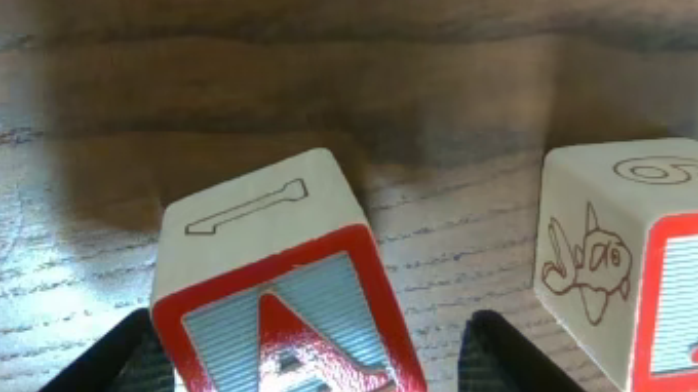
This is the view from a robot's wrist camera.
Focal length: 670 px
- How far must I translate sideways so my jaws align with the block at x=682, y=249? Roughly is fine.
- 0.05 metres to the right
